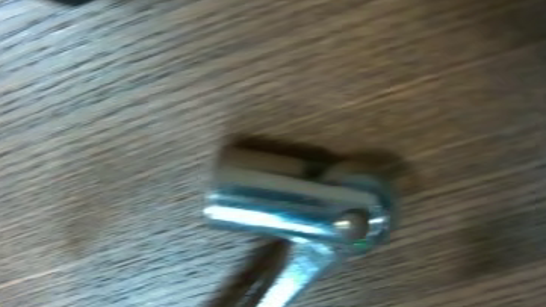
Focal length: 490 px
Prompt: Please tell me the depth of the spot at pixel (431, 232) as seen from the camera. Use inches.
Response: I'd estimate 4.2 inches.

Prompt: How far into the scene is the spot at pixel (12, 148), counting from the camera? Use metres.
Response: Approximately 0.100 metres.

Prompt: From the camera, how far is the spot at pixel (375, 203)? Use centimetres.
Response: Looks like 9.0 centimetres.

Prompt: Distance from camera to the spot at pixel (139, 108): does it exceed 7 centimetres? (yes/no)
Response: Yes

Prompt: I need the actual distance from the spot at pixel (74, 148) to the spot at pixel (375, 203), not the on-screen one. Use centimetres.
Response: Close to 6.1 centimetres.

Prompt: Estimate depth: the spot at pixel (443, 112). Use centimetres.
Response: 9.8 centimetres or so.

